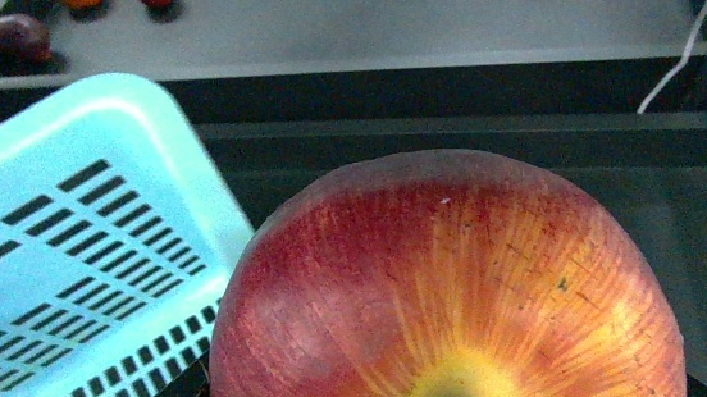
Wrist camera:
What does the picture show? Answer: The picture shows a close-up of a red and yellow fruit beside a light turquoise slotted basket.
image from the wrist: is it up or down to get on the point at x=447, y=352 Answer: Up
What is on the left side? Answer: It is a light turquoise plastic basket with slotted holes.
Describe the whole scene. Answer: A large, round red and yellow fruit fills the lower part of the view, close to the camera. A light turquoise plastic basket with slots is to its left. Behind them are dark surfaces and a grey surface with a few small, blurry round items at the upper left.
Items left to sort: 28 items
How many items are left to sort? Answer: There are 28 items left to sort.
